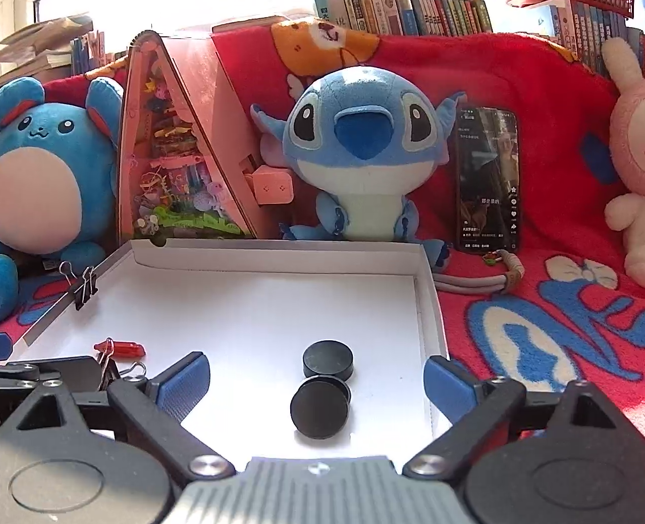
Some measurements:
<question>Camera-to-spot at (303, 305) range? (Unit: millimetres) Number only.</question>
<answer>304</answer>
<question>The spot at (71, 174) or the spot at (367, 59): which one is farther away from the camera?</question>
<answer>spot at (367, 59)</answer>
<question>How far is the spot at (0, 194) to the spot at (71, 174)? (Unit: millimetres) Number only.</question>
<answer>95</answer>
<question>How far from the camera would you say the spot at (0, 194) is? (Unit: millimetres) Number only.</question>
<answer>291</answer>
<question>Distance of the spot at (271, 286) from the lens? (Unit: millimetres) Number only.</question>
<answer>327</answer>
<question>What's the spatial distance between the spot at (271, 286) and the spot at (367, 59)? (Unit: millimetres) Number only.</question>
<answer>267</answer>
<question>What's the depth to the spot at (407, 140)? (Unit: millimetres) Number only.</question>
<answer>292</answer>
<question>Work out how far the spot at (452, 291) is from the camera's viewpoint. (Unit: millimetres) Number only.</question>
<answer>315</answer>
